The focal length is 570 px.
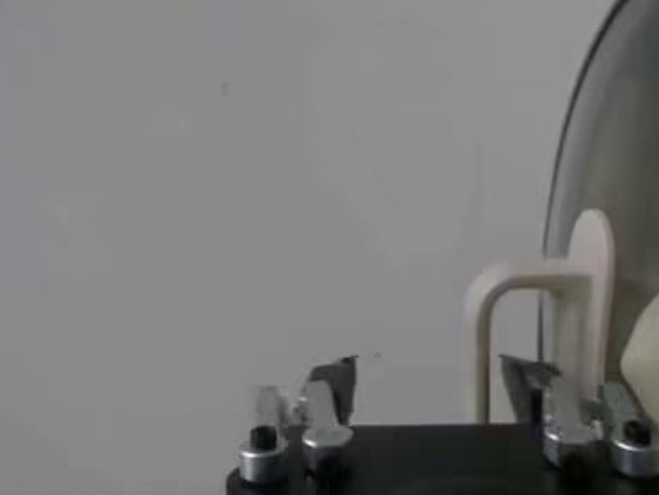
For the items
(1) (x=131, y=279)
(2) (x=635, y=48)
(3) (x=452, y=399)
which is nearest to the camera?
(2) (x=635, y=48)

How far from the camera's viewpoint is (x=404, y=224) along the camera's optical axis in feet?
1.602

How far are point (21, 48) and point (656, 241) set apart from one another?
534 mm

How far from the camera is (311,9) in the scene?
0.480 metres

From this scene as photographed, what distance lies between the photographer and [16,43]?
527mm

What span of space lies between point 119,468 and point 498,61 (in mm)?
502

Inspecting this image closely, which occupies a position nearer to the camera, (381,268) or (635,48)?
(635,48)

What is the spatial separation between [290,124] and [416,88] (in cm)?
11.2

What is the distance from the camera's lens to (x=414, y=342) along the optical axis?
0.497 meters

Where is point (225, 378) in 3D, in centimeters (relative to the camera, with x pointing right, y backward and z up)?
(-9.2, -52.7, -11.8)

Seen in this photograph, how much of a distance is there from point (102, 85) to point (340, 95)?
0.210 meters

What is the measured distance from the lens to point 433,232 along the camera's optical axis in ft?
1.592

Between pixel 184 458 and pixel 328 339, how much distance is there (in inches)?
6.90

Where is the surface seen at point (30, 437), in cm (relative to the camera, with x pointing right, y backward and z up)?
(-27.6, -56.5, -17.6)

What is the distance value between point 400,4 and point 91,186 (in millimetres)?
315

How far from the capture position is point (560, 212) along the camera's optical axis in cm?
29.4

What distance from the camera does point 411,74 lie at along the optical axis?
0.473 m

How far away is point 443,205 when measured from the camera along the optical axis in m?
0.482

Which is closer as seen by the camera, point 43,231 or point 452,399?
point 452,399

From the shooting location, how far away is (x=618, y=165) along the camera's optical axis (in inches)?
10.48

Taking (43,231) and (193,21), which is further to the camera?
(43,231)

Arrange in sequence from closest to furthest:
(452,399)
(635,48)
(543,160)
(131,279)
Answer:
1. (635,48)
2. (543,160)
3. (452,399)
4. (131,279)

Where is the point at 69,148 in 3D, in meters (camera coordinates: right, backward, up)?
(-0.228, -0.530, 0.088)
